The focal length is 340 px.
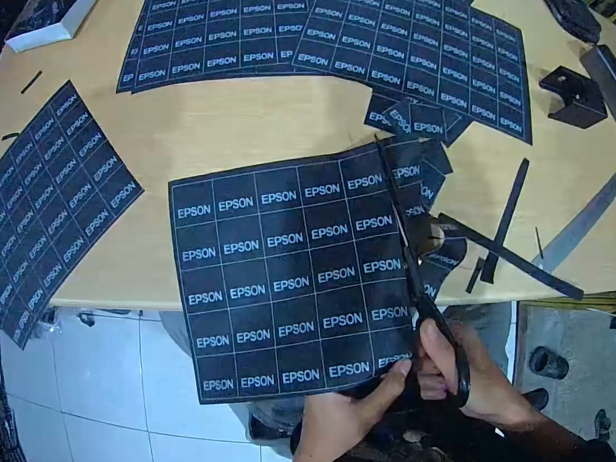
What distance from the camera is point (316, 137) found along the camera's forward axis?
0.321m

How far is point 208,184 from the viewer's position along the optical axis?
0.312 meters

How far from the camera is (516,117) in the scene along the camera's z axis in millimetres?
343

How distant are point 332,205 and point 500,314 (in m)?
0.534

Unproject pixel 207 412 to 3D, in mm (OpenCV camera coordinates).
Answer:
(-334, 574, 951)

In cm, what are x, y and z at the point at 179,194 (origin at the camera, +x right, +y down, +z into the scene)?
(-12.3, -3.7, 30.9)

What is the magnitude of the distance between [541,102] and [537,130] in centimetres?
4.8

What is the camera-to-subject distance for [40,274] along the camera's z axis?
28.9 cm

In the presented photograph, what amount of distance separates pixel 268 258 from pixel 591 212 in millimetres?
410

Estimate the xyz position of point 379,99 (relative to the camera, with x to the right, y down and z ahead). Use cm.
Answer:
(7.3, -13.8, 33.2)

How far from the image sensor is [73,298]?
0.950 meters

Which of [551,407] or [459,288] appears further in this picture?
[551,407]

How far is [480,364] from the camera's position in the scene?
23.3 cm

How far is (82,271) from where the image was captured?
0.955 meters

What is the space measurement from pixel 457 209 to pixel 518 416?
21.0 cm

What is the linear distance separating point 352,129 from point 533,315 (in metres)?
1.219

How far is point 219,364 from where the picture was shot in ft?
0.931

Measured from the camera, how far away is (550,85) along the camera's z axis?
347 mm

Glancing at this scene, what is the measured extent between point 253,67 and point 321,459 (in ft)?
1.267

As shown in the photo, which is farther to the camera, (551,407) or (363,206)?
(551,407)
